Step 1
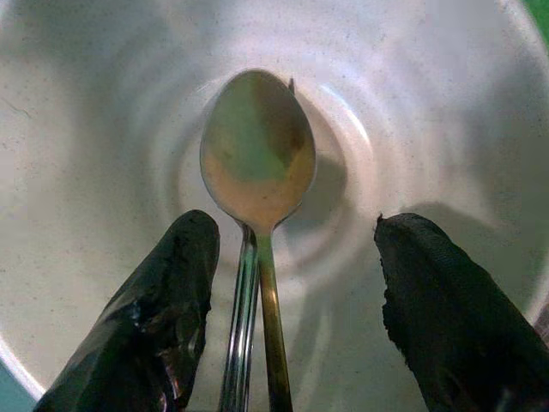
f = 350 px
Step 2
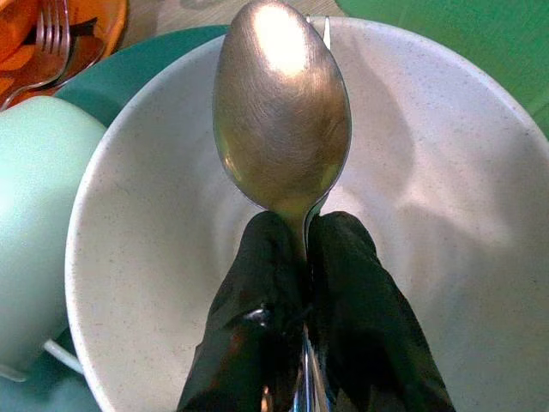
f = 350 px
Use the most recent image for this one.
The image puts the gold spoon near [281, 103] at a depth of 91 mm.
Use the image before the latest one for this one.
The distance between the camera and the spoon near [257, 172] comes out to 116 mm.
